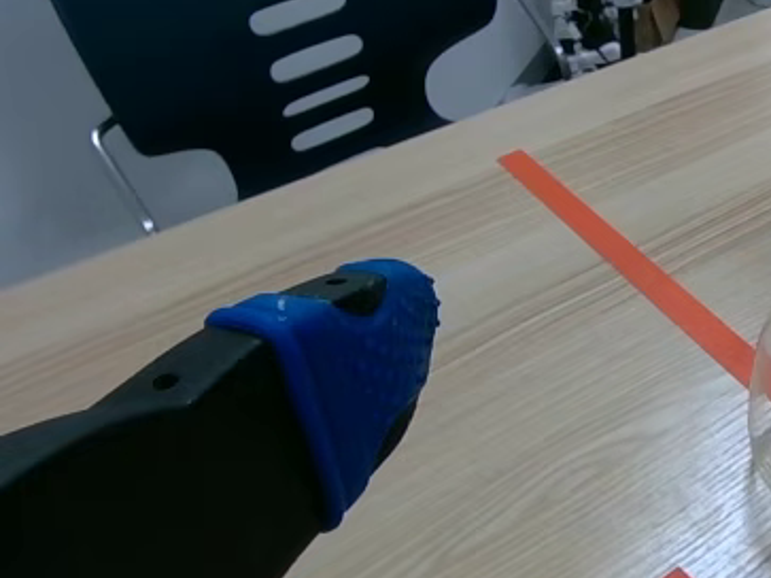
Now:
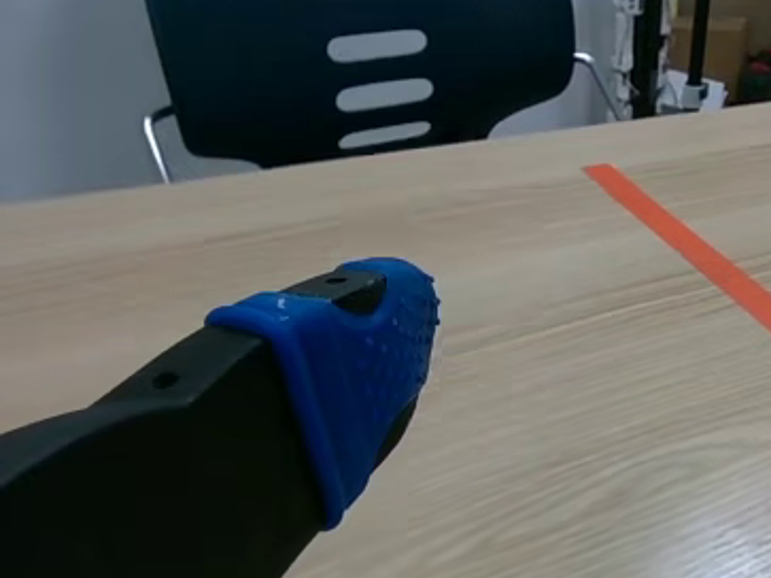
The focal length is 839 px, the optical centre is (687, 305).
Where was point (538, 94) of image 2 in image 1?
[467, 27]
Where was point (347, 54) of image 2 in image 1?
[270, 25]
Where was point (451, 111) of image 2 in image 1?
[385, 60]
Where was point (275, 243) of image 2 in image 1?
[234, 295]
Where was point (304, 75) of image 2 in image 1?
[232, 55]
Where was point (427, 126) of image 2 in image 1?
[366, 79]
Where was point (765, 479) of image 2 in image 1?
[661, 466]
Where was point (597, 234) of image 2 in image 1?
[516, 236]
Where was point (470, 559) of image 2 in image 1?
[431, 575]
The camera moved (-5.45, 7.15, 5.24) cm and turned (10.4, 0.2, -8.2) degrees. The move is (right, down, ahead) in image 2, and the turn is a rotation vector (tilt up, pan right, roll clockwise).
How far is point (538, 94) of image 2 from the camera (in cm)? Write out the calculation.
Same point in image 1: (467, 27)
Lens distortion: small
With the camera's turn undone = (467, 27) rotated by (-10.4, -0.2, 8.2) degrees = (503, 160)
Shift in y = 160 - 94 = 66 px
Pixels from centre = 160 - 305 = -145 px
Depth = (focal length * move down - pixels from centre * move ahead) / shift = (839 * 7.15 - (-145) * 5.24) / 66 = (5998.85 - (-759.8)) / 66 = 6758.65 / 66 = 102.4 cm
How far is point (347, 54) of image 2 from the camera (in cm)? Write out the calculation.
Same point in image 1: (270, 25)
Lens distortion: small
With the camera's turn undone = (270, 25) rotated by (-10.4, -0.2, 8.2) degrees = (318, 132)
Shift in y = 132 - 54 = 78 px
Pixels from centre = 132 - 305 = -173 px
Depth = (focal length * move down - pixels from centre * move ahead) / shift = (839 * 7.15 - (-173) * 5.24) / 78 = (5998.85 - (-906.52)) / 78 = 6905.37 / 78 = 88.5 cm
